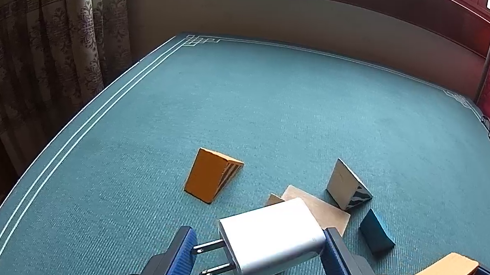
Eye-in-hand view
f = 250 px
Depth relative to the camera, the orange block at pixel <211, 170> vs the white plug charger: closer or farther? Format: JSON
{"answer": "farther"}

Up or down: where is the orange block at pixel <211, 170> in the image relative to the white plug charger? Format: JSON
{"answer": "up"}

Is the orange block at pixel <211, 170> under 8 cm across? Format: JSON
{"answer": true}

